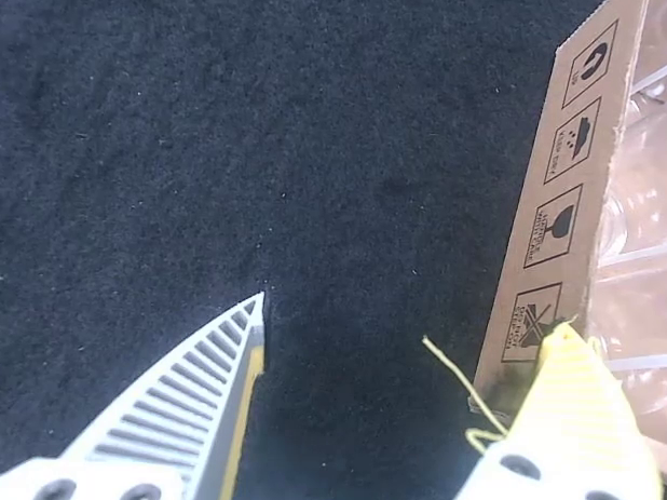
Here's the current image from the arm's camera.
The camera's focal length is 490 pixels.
What distance is there between the spot at pixel (627, 92) and the spot at pixel (236, 68) (centimeters)?

12.7 cm

What distance is there between the spot at pixel (299, 165) and the spot at pixel (554, 143) (centimeters)?

9.2 cm

What distance is there between the spot at pixel (155, 445) and the spot at pixel (502, 177) (centimeters)?

15.1 cm

